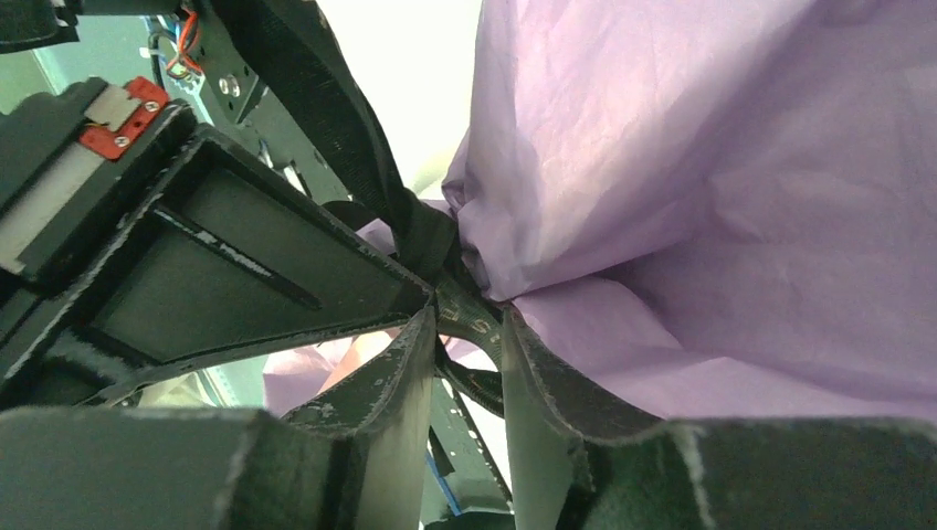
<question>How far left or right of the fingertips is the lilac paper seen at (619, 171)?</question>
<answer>About 33 millimeters to the right.</answer>
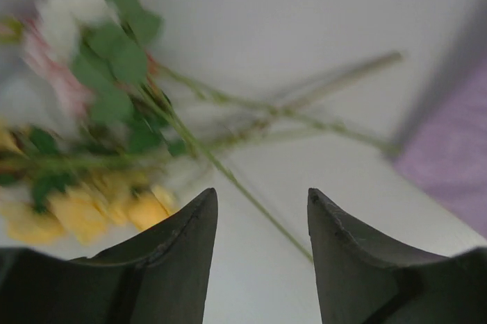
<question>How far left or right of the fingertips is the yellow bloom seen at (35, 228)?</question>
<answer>About 238 millimeters to the left.</answer>
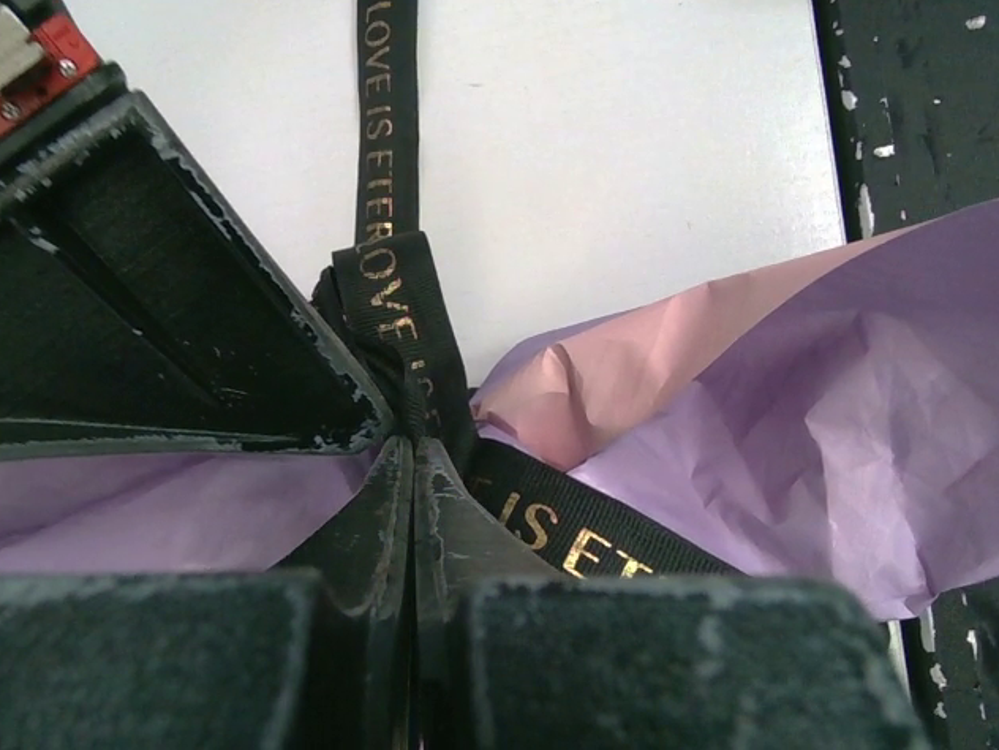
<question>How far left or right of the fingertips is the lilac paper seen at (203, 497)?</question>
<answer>About 55 millimeters to the left.</answer>
